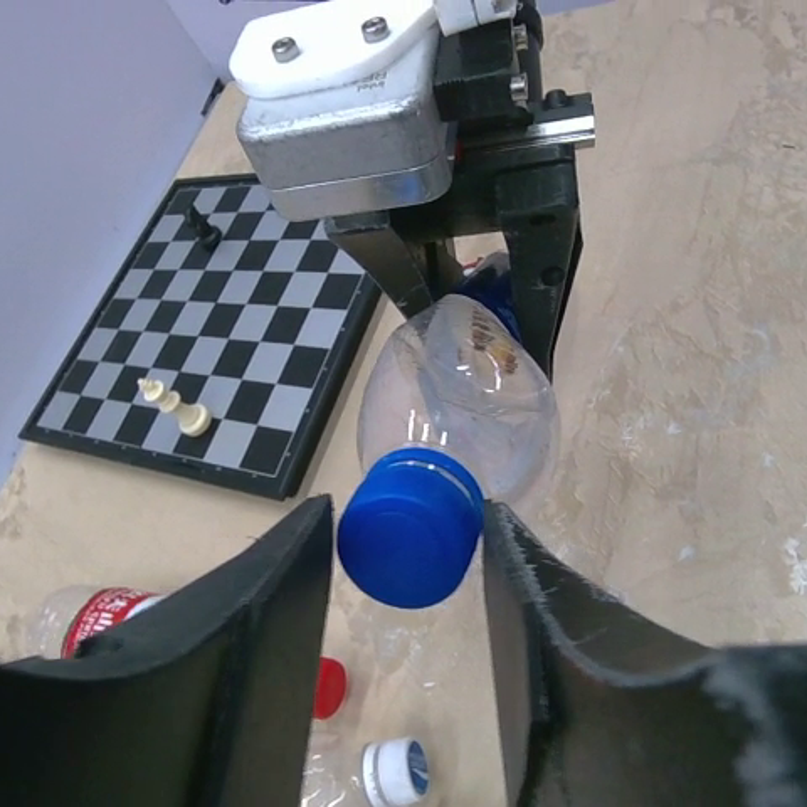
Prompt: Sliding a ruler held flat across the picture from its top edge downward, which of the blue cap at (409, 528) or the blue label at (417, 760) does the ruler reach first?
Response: the blue cap

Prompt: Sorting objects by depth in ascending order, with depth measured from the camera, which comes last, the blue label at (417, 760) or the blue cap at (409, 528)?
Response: the blue label

